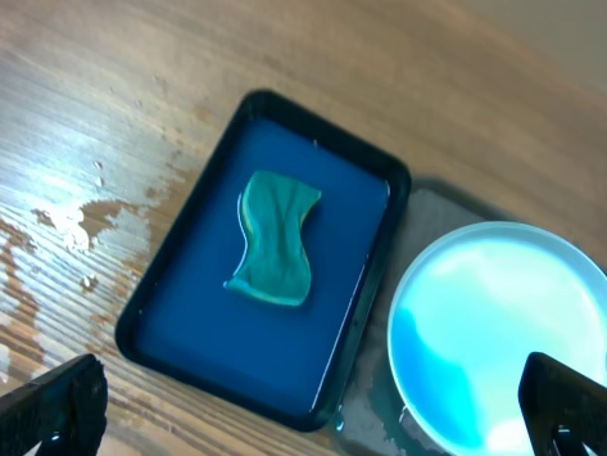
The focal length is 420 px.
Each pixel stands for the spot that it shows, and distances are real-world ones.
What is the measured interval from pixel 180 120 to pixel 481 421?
370 millimetres

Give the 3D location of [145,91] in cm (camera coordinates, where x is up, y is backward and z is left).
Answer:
(13.4, -41.1, 15.5)

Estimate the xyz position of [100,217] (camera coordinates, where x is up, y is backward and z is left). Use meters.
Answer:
(0.009, -0.367, 0.177)

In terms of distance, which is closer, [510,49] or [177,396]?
[177,396]

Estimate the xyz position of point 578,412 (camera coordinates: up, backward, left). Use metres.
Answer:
(-0.034, -0.074, -0.050)

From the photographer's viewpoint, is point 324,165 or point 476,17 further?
point 476,17

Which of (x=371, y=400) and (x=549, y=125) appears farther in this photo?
(x=549, y=125)

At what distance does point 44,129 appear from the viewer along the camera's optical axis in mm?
376

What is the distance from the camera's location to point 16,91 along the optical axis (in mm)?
378

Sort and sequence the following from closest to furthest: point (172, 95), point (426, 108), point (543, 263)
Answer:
1. point (543, 263)
2. point (172, 95)
3. point (426, 108)

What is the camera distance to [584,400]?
7.2 cm

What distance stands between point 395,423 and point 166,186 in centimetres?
30.7

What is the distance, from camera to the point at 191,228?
1.250 feet

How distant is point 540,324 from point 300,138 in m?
0.278

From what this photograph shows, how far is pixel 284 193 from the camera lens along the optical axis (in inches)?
15.13

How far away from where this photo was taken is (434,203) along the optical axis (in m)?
0.460

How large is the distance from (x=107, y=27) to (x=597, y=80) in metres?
0.639

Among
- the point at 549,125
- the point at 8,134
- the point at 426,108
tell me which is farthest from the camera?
the point at 549,125

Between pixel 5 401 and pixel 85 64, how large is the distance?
0.411m

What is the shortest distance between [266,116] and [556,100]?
41.8cm

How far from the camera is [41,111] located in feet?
1.245

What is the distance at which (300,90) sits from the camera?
46.0cm

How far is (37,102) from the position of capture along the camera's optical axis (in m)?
0.381
